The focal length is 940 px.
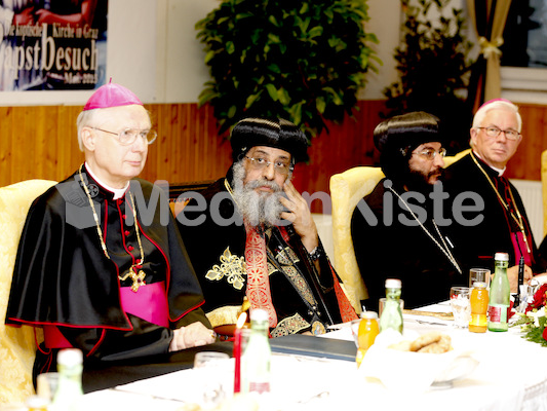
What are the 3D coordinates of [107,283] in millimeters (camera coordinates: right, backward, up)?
(-563, -3167, -262)

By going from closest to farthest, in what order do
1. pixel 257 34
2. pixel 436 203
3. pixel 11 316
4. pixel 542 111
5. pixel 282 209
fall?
1. pixel 11 316
2. pixel 282 209
3. pixel 436 203
4. pixel 257 34
5. pixel 542 111

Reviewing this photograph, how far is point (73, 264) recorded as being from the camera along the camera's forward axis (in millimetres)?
3130

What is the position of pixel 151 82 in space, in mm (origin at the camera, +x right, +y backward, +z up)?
(-797, -6109, 800)

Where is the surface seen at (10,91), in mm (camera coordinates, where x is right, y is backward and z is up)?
(-1438, -5122, 621)

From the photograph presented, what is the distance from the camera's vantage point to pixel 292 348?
2.72 meters

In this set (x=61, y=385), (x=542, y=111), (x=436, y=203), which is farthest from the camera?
(x=542, y=111)

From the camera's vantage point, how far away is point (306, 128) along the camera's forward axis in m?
6.32

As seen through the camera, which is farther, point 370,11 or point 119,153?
point 370,11

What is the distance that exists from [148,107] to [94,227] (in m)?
2.97

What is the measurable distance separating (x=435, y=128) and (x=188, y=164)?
244 cm

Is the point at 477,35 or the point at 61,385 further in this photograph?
the point at 477,35

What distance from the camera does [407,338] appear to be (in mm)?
2543

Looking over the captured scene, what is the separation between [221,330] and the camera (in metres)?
3.56

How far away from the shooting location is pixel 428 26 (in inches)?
318

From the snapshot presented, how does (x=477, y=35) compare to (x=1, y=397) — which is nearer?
(x=1, y=397)

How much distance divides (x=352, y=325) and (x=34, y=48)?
3227 millimetres

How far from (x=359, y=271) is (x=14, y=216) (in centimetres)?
184

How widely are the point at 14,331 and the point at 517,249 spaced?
2971mm

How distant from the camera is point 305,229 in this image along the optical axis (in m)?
4.00

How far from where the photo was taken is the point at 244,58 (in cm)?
603

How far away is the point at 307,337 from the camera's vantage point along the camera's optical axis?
2870mm

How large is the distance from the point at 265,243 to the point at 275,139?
44cm
